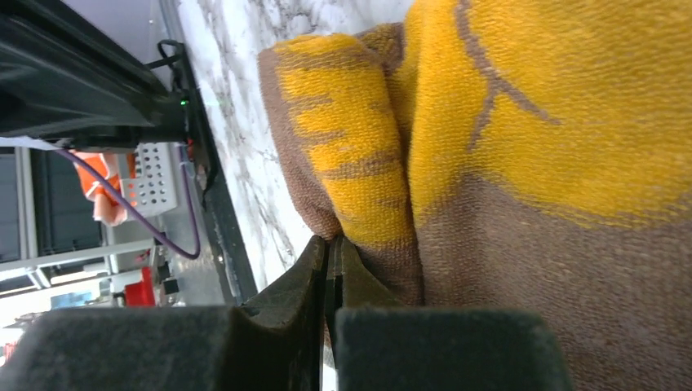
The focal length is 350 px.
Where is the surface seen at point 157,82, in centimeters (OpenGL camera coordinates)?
(-6.7, 4.0, -12.2)

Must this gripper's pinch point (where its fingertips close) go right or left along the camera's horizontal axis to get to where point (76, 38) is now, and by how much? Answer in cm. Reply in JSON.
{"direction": "left", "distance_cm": 8.1}

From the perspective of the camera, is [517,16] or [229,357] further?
[517,16]

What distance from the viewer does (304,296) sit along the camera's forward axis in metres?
0.083

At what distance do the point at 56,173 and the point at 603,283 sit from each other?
7.897 ft

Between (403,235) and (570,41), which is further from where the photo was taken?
(403,235)

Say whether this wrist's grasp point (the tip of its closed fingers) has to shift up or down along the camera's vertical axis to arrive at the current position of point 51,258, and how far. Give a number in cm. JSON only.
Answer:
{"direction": "down", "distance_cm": 28.0}

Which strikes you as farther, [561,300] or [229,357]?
[561,300]

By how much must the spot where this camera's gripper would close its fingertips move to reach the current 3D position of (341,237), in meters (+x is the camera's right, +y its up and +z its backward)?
(0.004, 0.003, 0.015)

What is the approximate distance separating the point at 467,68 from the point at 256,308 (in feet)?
0.272

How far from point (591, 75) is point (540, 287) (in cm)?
5.4

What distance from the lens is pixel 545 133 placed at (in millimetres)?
88

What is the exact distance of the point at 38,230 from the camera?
172.5 cm

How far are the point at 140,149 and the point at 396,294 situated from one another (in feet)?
2.025

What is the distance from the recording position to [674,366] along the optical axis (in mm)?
75

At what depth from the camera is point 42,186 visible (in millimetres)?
1809

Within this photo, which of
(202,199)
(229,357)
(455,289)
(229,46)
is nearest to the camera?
(229,357)

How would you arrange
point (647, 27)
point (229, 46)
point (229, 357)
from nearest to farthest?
1. point (229, 357)
2. point (647, 27)
3. point (229, 46)

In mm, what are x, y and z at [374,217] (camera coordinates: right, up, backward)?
(8, -7, -118)

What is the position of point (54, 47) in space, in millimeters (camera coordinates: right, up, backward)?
(-91, 47, -108)

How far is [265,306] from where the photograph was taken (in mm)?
75

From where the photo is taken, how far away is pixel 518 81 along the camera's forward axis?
9.0 cm

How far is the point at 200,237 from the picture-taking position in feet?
1.672

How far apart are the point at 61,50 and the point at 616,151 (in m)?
0.156

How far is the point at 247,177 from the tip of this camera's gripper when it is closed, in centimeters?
19.5

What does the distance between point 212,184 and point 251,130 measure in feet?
0.503

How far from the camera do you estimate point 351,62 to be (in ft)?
0.367
